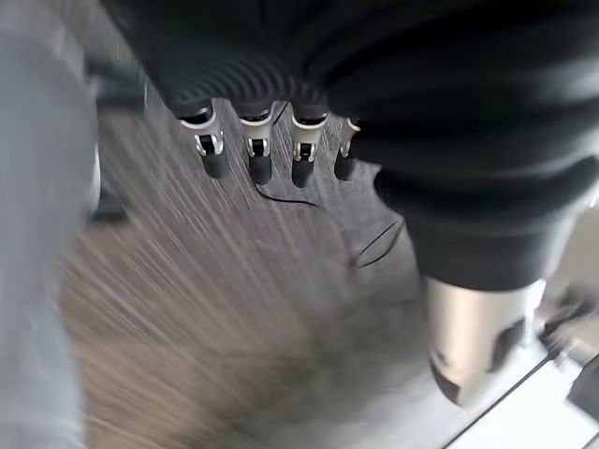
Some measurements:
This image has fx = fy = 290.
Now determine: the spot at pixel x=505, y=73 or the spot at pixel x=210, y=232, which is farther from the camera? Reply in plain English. Given the spot at pixel x=505, y=73 and the spot at pixel x=210, y=232, the farther one from the lens is the spot at pixel x=210, y=232.
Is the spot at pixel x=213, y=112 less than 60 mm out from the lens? no
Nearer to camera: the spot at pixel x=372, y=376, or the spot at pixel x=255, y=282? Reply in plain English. From the camera's viewpoint, the closer of the spot at pixel x=372, y=376 and the spot at pixel x=255, y=282 is the spot at pixel x=255, y=282.
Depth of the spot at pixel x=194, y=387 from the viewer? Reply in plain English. The camera's distance to the spot at pixel x=194, y=387 comes out to 930 mm.
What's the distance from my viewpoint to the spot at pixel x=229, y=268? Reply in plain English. The distance between the lens and the spot at pixel x=229, y=268 is 786 mm.
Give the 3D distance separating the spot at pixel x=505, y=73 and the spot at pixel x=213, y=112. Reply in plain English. The vector from the spot at pixel x=505, y=73 to the spot at pixel x=213, y=112 has a length of 105 mm.
